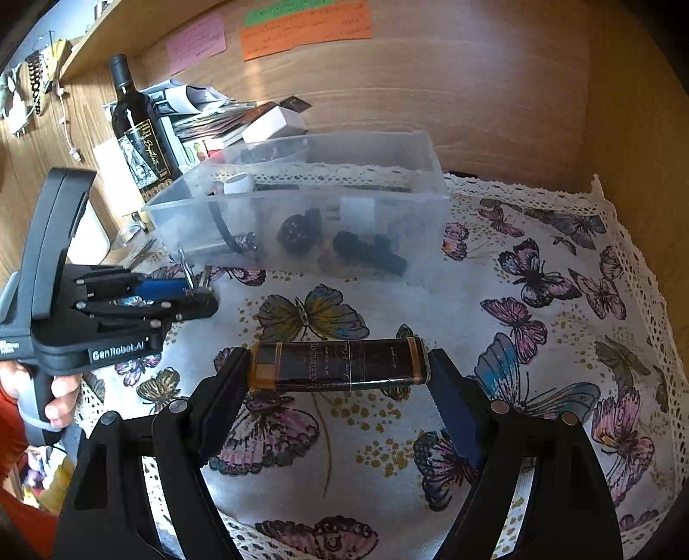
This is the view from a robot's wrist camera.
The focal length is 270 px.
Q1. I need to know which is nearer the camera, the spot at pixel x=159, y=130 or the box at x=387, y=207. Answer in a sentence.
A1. In the comparison between the spot at pixel x=159, y=130 and the box at x=387, y=207, the closer to the camera is the box at x=387, y=207.

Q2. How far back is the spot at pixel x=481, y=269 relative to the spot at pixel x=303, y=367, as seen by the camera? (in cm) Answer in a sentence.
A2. The depth gap between the spot at pixel x=303, y=367 and the farther spot at pixel x=481, y=269 is 8.1 cm.

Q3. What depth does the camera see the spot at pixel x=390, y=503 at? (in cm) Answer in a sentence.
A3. In camera coordinates, the spot at pixel x=390, y=503 has a depth of 9.1 cm.

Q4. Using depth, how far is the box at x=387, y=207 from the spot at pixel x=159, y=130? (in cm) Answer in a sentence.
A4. The actual distance between the box at x=387, y=207 and the spot at pixel x=159, y=130 is close to 34.4 cm.

